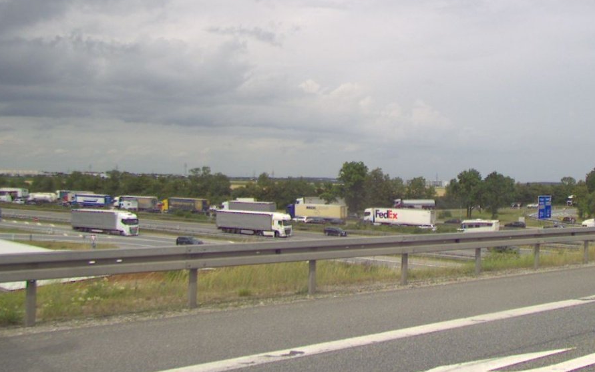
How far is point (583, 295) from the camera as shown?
30.6 feet

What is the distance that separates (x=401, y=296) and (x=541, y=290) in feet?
7.58

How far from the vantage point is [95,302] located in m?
10.0

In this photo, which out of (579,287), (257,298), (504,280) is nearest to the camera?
(257,298)

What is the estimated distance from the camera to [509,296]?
9232 mm

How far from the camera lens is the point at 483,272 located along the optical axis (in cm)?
1239

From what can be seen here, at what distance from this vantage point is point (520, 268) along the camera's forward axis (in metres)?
13.0

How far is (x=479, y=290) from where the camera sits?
9.75m

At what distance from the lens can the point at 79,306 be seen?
9.15m

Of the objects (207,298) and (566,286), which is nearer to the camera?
(207,298)

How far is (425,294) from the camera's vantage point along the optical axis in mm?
9519

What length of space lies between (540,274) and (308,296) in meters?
4.94

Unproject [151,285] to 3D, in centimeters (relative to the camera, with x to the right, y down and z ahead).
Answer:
(-255, 170, 1201)

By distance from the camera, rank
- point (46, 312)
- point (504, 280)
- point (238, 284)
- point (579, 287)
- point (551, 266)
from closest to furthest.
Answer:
point (46, 312) → point (579, 287) → point (504, 280) → point (238, 284) → point (551, 266)

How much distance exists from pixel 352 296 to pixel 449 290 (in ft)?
5.35

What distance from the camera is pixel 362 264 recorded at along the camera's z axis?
14.0 metres

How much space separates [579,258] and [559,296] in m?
6.81

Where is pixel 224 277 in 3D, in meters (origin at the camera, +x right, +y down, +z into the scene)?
(-1.33, 1.63, 12.49)

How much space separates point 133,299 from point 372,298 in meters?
3.50

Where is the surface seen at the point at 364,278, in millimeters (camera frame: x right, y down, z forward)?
(1300, 1683, 12514)

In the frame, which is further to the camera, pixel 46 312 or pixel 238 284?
pixel 238 284

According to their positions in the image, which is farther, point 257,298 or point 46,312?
point 257,298

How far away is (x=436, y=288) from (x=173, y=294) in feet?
13.6
